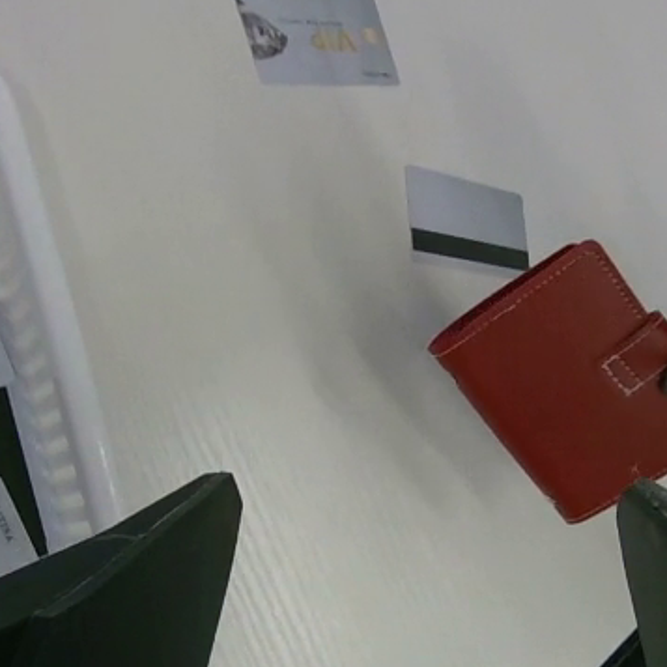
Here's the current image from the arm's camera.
If a tracker's offset is estimated x minus true x (rightward positive), and it put the estimate on the red wallet when the truth was the grey credit card at (311, 32), is the offset positive or negative? Answer: Positive.
Which side of the red wallet is its far side from the gripper, right or left, as the camera sees it? Answer: Right.
In OpenGL-style texture coordinates with v = 0 at the bottom of the image, which has the smaller v, the grey credit card at (311, 32) or the red wallet? Answer: The red wallet.
